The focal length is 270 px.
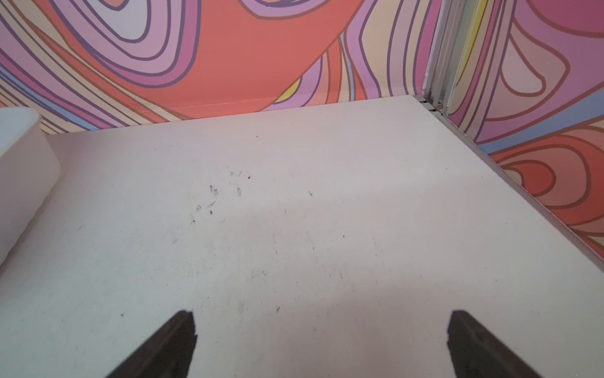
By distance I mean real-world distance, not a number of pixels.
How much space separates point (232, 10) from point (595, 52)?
40.2cm

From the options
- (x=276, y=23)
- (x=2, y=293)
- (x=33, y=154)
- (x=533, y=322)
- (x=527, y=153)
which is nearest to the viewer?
(x=533, y=322)

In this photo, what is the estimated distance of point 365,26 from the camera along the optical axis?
1.278 ft

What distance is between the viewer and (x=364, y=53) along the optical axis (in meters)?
0.412

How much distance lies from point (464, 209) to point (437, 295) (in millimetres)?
95

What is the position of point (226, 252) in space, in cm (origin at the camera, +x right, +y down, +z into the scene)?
(-6.2, 4.9, 23.5)

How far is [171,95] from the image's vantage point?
1.358 feet

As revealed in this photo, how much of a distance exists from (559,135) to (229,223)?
1.173 feet

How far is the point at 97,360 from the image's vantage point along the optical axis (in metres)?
0.184

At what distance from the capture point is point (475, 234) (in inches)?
9.15

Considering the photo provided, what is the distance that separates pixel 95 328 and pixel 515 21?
497 mm

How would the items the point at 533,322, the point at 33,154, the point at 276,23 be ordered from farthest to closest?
the point at 276,23, the point at 33,154, the point at 533,322

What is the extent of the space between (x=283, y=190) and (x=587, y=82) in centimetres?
31.5

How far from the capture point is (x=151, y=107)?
1.377 feet

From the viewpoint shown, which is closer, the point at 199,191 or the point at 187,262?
the point at 187,262

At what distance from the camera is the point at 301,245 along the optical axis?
235 millimetres

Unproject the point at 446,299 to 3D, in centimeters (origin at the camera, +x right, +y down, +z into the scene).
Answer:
(10.4, 7.4, 19.6)

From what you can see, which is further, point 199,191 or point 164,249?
point 199,191

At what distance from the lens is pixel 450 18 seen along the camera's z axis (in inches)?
15.11

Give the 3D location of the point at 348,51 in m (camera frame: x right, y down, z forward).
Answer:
(0.072, -0.200, 0.407)

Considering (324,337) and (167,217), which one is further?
(167,217)

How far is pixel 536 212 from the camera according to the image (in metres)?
0.244

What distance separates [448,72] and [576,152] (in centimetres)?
21.6
